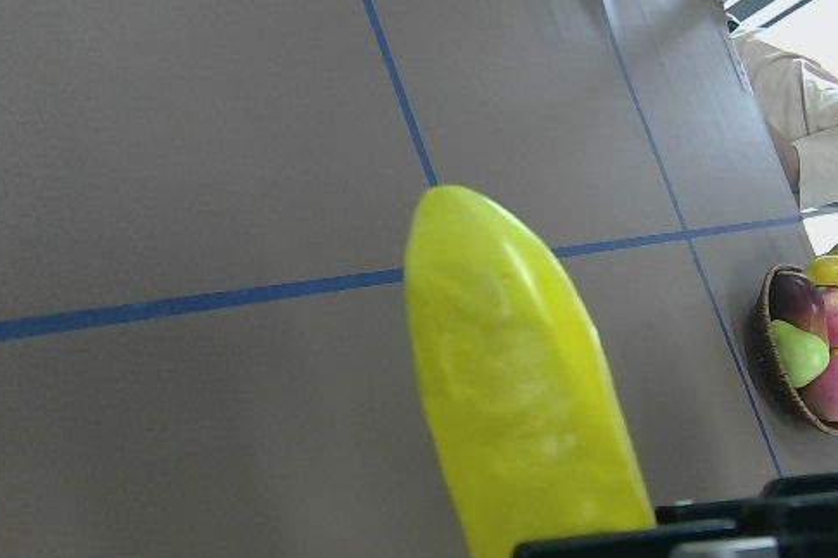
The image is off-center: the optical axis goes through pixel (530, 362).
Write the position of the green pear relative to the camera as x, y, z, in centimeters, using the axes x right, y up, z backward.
(32.8, 0.9, -95.9)

